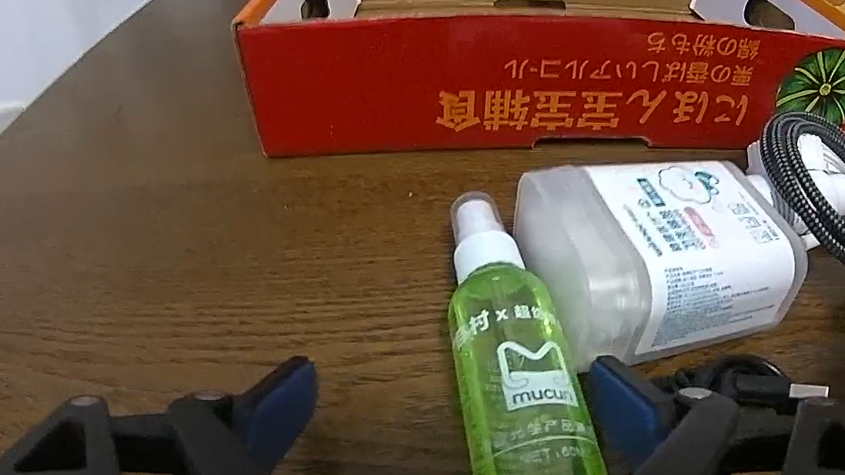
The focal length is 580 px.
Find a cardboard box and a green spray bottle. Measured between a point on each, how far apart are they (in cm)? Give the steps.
Cardboard box: at (437, 38), depth ≈ 23.1 cm
Green spray bottle: at (539, 469), depth ≈ 11.9 cm
Offset in the image plane ≈ 13.4 cm
Depth offset = 23.1 − 11.9 = 11.2 cm
Distance = √(offset in the image plane² + depth offset²) = √(13.4² + 11.2²) = 17.5 cm
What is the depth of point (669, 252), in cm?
15.2
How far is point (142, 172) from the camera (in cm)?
26.7
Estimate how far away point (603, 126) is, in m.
0.263
